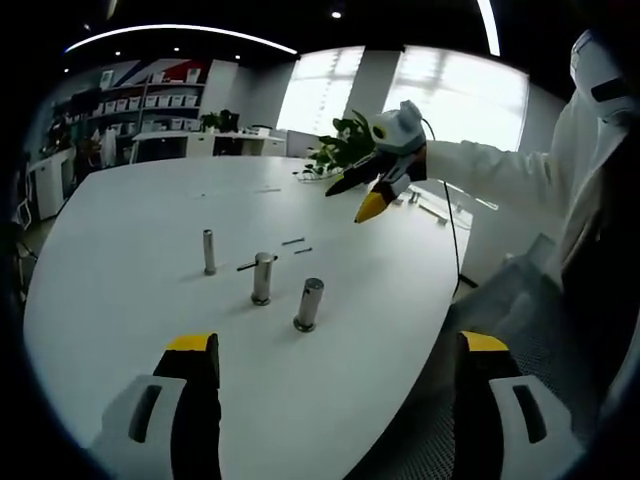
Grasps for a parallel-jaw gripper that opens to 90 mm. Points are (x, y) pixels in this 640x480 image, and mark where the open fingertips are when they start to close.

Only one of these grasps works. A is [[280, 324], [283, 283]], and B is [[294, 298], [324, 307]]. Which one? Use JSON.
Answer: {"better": "B", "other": "misses"}

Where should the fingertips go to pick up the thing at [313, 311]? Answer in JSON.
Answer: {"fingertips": [[282, 299], [335, 306]]}

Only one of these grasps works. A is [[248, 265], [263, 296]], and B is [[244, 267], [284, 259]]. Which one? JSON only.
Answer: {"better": "A", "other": "slips"}

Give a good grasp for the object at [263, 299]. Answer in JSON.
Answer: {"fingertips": [[229, 283], [275, 274]]}

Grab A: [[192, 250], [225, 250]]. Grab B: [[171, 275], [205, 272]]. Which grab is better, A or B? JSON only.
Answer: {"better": "A", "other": "misses"}

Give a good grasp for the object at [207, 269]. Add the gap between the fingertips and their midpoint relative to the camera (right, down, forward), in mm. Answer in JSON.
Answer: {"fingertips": [[193, 252], [224, 251]], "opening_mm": 44, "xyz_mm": [-165, 10, 243]}

